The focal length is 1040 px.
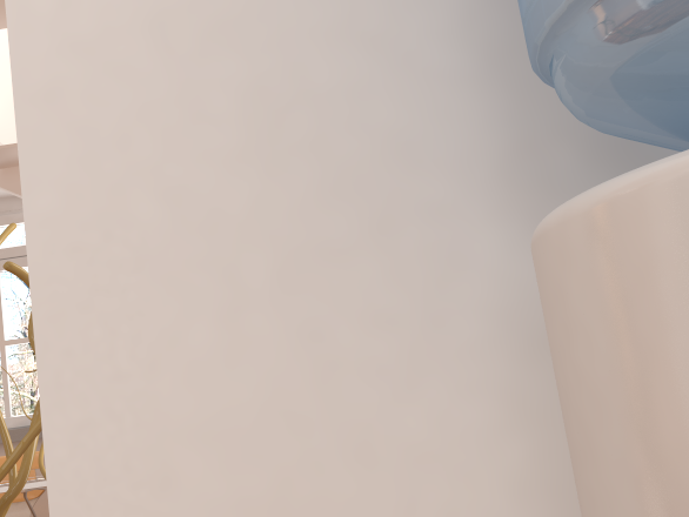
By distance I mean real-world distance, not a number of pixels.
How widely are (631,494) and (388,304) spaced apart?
0.34m

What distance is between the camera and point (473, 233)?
800 mm

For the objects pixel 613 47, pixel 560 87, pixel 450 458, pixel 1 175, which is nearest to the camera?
pixel 613 47

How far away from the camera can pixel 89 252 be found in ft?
2.62

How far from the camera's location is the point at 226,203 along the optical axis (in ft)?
2.64

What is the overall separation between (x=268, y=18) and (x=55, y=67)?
0.18m

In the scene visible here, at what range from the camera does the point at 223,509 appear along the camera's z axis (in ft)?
2.53

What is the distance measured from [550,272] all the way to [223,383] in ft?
1.10

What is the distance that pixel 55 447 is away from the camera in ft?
2.55

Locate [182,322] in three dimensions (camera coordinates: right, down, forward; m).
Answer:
(-0.12, 0.05, 0.79)

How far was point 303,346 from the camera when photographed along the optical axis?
0.79 metres

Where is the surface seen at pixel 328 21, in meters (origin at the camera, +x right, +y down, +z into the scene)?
(-0.01, -0.19, 0.82)

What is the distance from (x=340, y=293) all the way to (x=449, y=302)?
82 millimetres

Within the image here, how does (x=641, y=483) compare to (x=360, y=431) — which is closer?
(x=641, y=483)

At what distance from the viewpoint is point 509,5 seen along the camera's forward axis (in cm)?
83

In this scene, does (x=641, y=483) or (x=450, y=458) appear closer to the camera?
(x=641, y=483)

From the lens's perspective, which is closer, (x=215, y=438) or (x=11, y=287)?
(x=215, y=438)

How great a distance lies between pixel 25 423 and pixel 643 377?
24.5 ft

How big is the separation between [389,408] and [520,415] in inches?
3.7

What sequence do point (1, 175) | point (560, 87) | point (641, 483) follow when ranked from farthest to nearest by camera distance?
1. point (1, 175)
2. point (560, 87)
3. point (641, 483)

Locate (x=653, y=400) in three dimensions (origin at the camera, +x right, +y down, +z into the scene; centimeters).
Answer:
(13, 6, 45)

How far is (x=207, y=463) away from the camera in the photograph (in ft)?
2.54

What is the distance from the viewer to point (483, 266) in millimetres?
796
